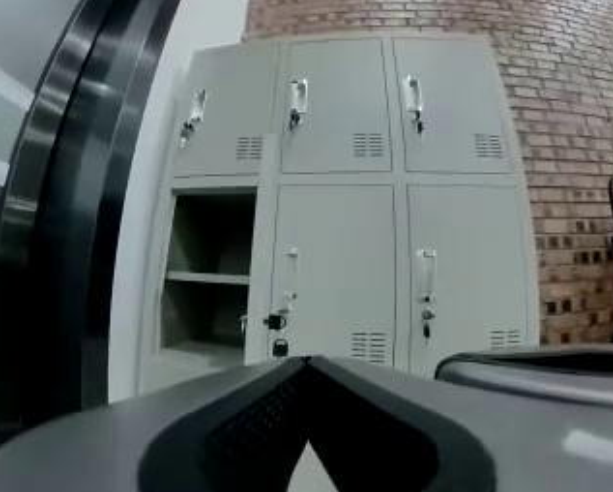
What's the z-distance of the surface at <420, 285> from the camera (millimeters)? roughly 584 millimeters
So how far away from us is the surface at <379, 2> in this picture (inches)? roughly 47.5 inches
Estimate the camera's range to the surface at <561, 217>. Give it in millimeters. roughly 937 millimeters
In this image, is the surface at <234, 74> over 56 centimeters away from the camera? yes
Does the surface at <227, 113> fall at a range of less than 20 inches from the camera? no
